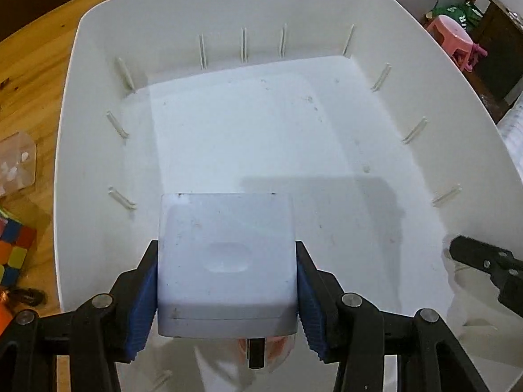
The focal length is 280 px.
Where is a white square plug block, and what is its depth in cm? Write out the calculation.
Position in the image: (224, 236)
Endpoints: (157, 266), (296, 266)
Apparent span = 296 − 157 = 139 px
Actual span ≈ 5.0 cm
Depth = focal length × actual span ÷ apparent span = 280 × 5.0 ÷ 139 = 10.1 cm
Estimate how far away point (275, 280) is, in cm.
9.2
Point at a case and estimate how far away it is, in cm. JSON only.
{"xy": [279, 352], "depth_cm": 13.3}
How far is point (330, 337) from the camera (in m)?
0.062
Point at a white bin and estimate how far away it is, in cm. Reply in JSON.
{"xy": [76, 112], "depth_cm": 13.0}
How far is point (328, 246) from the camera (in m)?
0.171
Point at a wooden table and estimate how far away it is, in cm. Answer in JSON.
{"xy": [1, 79], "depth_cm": 26.6}
